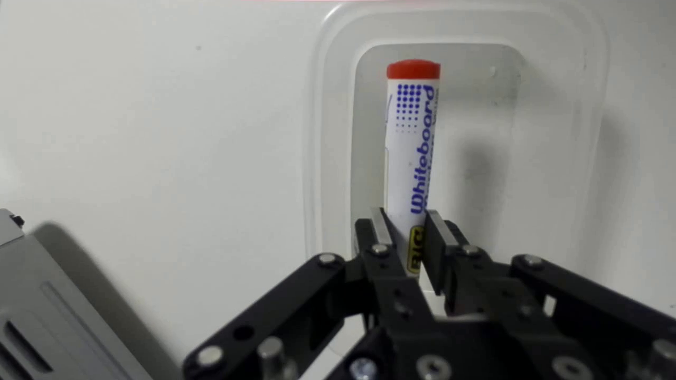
In this picture, how far from the camera is the red marker at <414, 136>? Reply in plain English.
The depth at the red marker at <414, 136> is 0.148 metres.
Could you check which is nearer to the camera, pixel <393, 339> or pixel <589, 101>? Reply in plain English.
Out of pixel <393, 339> and pixel <589, 101>, closest to the camera is pixel <393, 339>.
How much greater is the camera distance to pixel <351, 212> than to pixel <406, 351>? Reply in plain English.
Measured from the camera, pixel <351, 212> sits behind pixel <406, 351> by 0.158 metres.
How far is pixel <79, 265> from me, looking through this camera? Reply in plain English.
Relative to the camera, pixel <79, 265> sits at a depth of 0.281 metres.
From the viewpoint of this shot, is pixel <468, 356> under 0.05 metres away?
no
